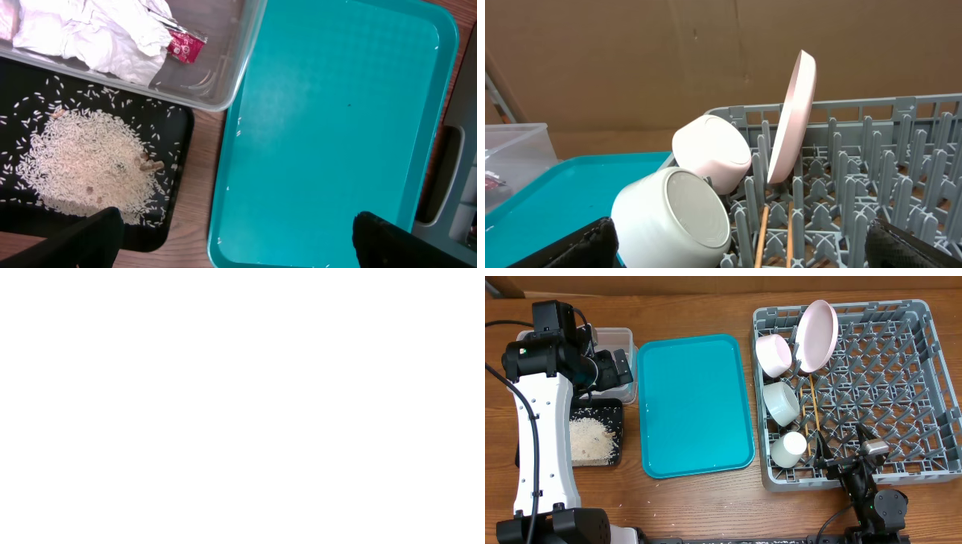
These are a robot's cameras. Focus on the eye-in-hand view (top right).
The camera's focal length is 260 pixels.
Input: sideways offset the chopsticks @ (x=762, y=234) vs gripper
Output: 2.5 cm right
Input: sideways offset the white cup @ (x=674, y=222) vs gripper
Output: 5.3 cm left
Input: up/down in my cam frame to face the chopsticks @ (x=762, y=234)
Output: down
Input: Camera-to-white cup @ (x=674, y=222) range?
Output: about 20.7 cm
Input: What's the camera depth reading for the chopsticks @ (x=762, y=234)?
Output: about 30.8 cm
